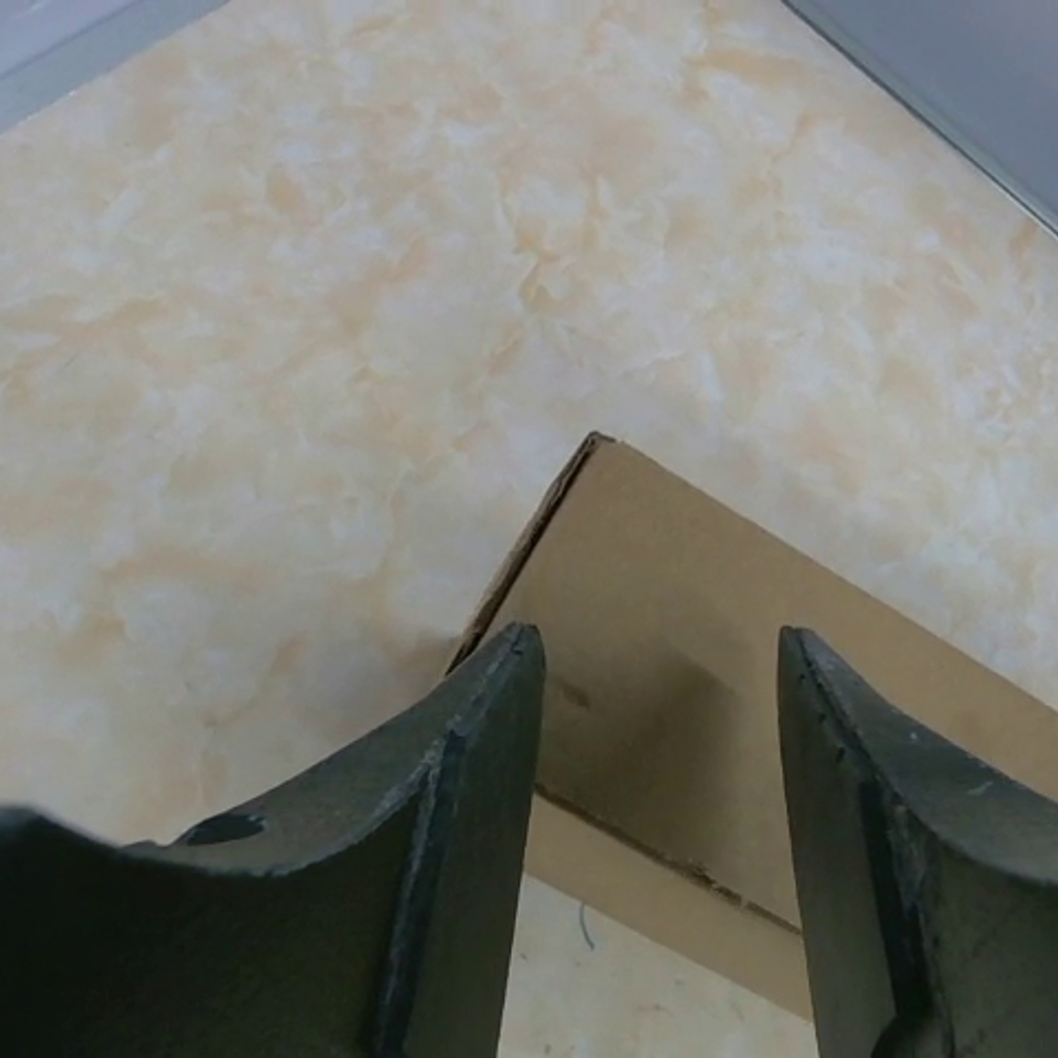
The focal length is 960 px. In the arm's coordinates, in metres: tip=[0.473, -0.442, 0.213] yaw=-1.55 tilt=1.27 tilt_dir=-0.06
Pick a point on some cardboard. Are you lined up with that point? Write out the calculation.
Cardboard: pixel (655, 585)
Spot straight below the gripper: (623, 682)
Error right in the image ≈ 0.005 m
Error up in the image ≈ 0.018 m
Image right, in the arm's axes = (cos(yaw), sin(yaw)) = (cos(-1.55), sin(-1.55)) = (0.021, -1.000)
Image up, in the arm's axes = (-sin(yaw), cos(yaw)) = (1.000, 0.021)
Move = error right × image right + error up × image up = 0.005 × (0.021, -1.000) + 0.018 × (1.000, 0.021) = (0.018, -0.005) m
Target = tip + move = (0.473, -0.442) + (0.018, -0.005) = (0.491, -0.447) m
Distance to move = √(0.018² + (-0.005)²) = 0.019 m
Lined up (within 0.02 m)? 0.019 < 0.02, so yes
